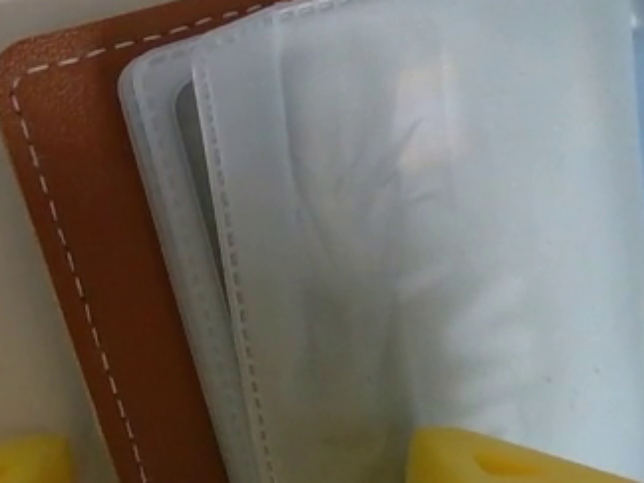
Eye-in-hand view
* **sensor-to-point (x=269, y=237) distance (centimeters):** 8.6
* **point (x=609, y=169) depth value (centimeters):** 10.5
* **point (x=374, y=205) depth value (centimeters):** 9.0
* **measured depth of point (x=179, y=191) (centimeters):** 8.2
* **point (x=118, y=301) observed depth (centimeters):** 8.5
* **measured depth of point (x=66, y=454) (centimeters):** 8.9
